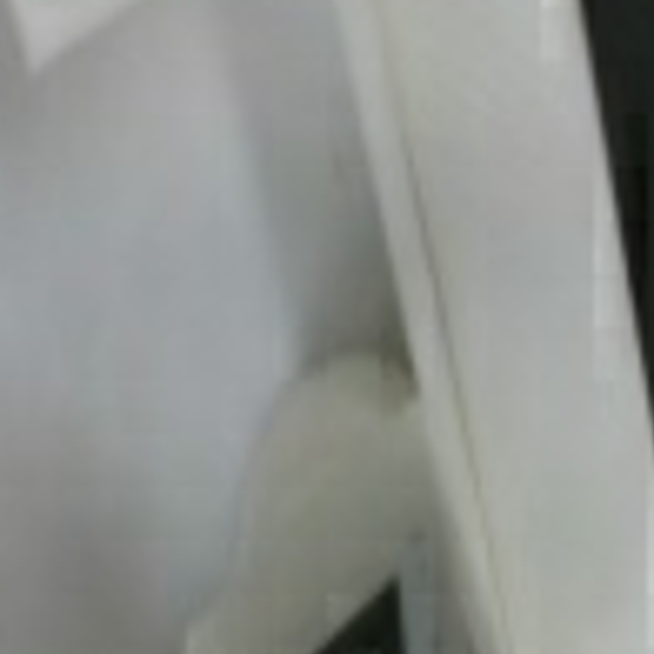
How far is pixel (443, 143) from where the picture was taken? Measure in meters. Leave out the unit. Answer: 0.114
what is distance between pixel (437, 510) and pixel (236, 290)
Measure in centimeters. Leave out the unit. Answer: 4.9
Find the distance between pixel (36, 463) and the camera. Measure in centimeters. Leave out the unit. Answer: 14.4
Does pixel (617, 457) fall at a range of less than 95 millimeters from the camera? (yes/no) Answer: No
